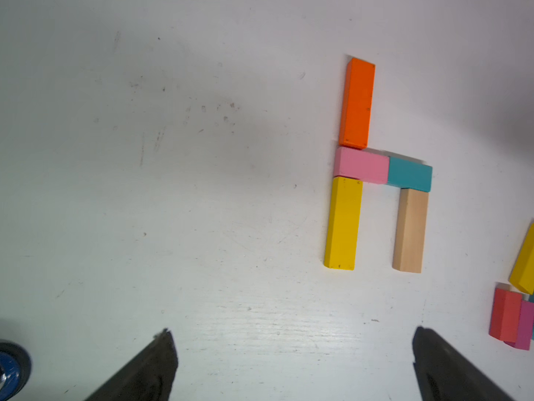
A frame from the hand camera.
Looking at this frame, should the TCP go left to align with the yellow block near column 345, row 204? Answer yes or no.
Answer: No.
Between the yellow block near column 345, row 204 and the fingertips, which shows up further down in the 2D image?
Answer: The fingertips.
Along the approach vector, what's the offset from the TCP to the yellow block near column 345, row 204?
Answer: 16.7 centimetres.
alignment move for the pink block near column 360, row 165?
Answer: Right 6.4 centimetres and up 0.2 centimetres.
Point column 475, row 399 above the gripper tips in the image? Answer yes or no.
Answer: No.
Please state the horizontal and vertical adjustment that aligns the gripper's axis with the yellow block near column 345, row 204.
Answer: Right 4.8 centimetres and down 3.0 centimetres.
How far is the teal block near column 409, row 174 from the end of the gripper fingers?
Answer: 23.6 centimetres.
